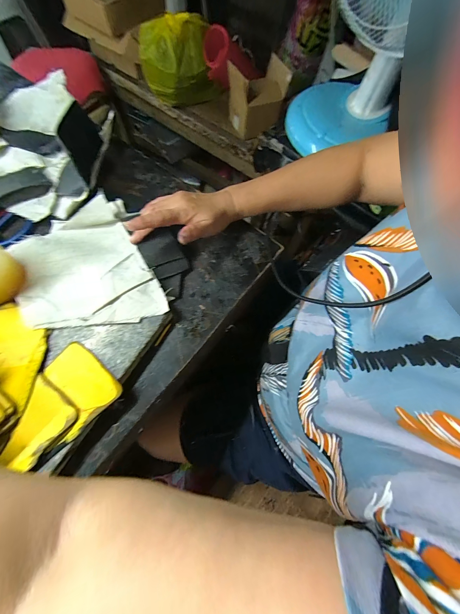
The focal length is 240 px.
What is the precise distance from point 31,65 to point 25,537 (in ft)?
5.414

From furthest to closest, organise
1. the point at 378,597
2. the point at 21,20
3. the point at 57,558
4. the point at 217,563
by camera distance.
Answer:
the point at 21,20, the point at 57,558, the point at 217,563, the point at 378,597

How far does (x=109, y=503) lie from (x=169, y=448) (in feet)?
1.203

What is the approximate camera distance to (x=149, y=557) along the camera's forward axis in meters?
0.109

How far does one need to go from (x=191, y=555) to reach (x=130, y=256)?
12.78 inches

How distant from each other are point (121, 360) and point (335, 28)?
5.805 ft

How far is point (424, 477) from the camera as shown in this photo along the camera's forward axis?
0.111 metres

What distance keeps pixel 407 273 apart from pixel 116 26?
1169 mm

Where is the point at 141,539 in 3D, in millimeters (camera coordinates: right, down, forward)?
(-43, 113, 119)

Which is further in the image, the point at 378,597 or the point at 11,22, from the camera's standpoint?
the point at 11,22

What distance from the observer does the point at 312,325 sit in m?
0.299

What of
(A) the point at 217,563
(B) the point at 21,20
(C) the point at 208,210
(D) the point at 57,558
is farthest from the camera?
(B) the point at 21,20

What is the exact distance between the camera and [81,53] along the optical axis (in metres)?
0.977

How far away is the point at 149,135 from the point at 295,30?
0.970 meters

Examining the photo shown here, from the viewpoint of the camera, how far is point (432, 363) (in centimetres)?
14.8

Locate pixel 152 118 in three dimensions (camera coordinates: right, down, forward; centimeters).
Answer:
(-32.8, -80.2, 103.7)

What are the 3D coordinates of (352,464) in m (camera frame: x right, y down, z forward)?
(0.081, 0.104, 0.161)

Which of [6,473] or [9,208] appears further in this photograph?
[9,208]

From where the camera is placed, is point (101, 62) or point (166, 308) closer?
point (166, 308)

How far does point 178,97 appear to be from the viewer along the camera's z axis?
0.860 m

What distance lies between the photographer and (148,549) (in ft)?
0.370

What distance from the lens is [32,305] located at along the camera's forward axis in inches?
12.03

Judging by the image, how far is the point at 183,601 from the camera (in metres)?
0.092
